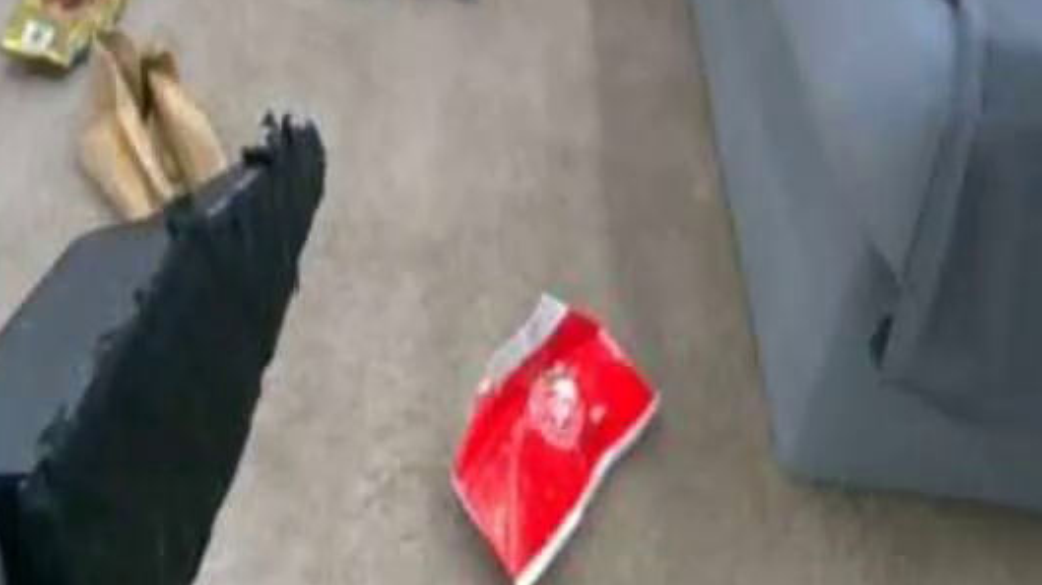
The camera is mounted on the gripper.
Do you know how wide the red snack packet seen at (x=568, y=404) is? 9.5 cm
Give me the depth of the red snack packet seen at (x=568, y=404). 62.7 cm
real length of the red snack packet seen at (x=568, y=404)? 14.1 cm
